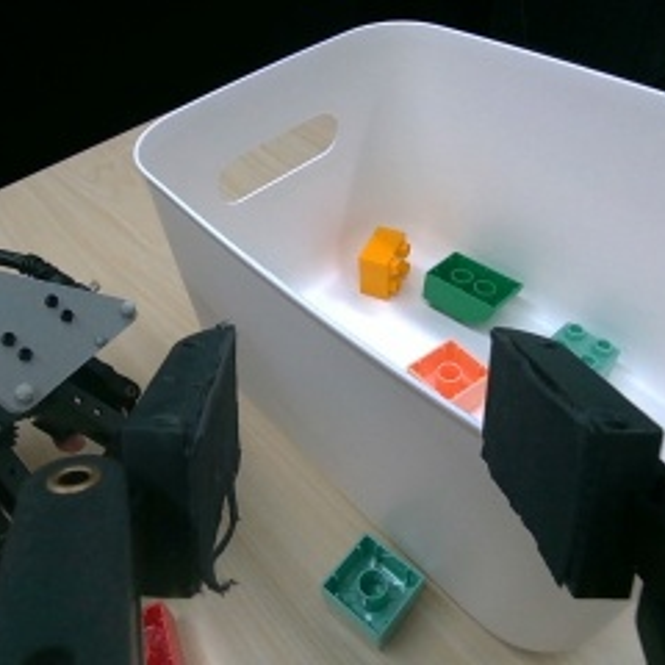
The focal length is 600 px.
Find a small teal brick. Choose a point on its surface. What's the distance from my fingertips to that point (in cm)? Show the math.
Where the fingertips would meet: at (359, 366), depth ≈ 11.2 cm
Small teal brick: at (372, 588), depth ≈ 26.0 cm
Forward = object depth - fingertip depth = 26.0 - 11.2 = 14.8 cm
Right of the fingertips ≈ 1.7 cm
Down from the fingertips ≈ 10.5 cm
Distance = √(forward² + right² + down²) = √(14.8² + 1.7² + 10.5²) = 18.2 cm
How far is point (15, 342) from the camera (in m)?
0.196
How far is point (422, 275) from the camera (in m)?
0.392
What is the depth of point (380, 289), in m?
0.377
